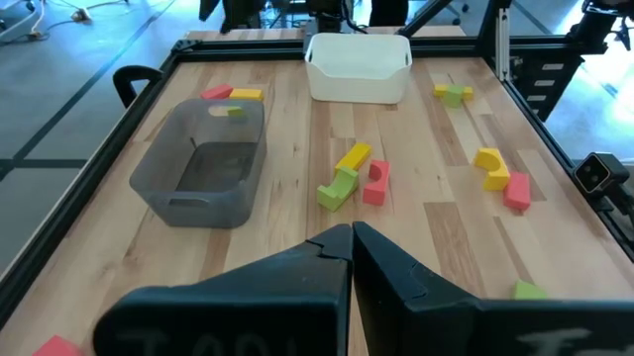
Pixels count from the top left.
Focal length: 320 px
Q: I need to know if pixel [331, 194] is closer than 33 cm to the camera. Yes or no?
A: no
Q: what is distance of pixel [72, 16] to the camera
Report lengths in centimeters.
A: 293.0 cm
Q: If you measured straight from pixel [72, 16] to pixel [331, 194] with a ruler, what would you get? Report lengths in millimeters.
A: 3730 mm
